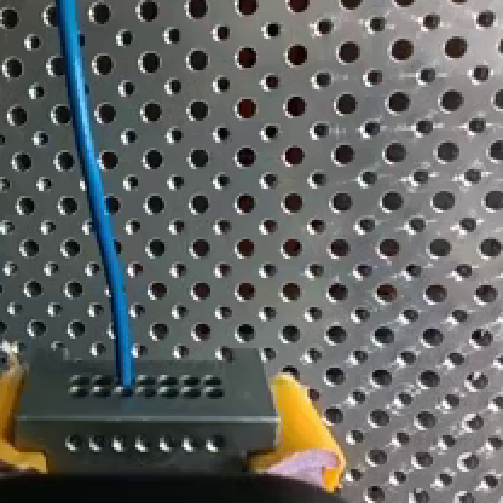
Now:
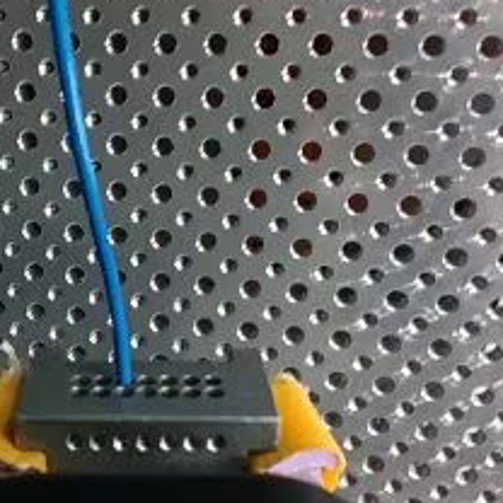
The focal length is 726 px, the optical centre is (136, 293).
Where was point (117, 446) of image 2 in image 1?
moved
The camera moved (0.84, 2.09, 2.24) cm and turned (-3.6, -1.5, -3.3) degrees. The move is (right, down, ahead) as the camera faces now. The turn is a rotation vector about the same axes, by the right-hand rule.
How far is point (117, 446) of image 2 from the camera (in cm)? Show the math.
Match in image 1: it moved, so can't triangulate
Depth ≈ 11.4 cm
